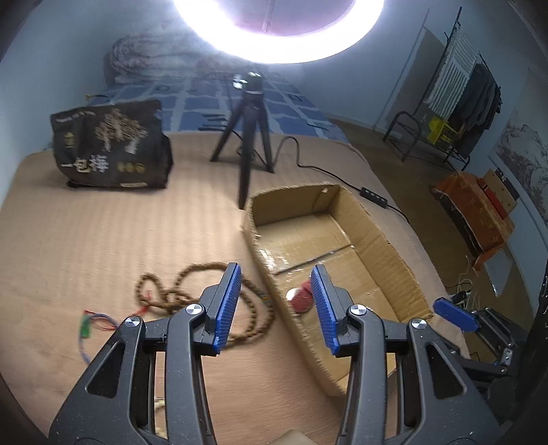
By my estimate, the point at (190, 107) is 0.560 m from the camera.
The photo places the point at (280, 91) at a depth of 0.880 m.
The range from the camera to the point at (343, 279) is 0.279 m.
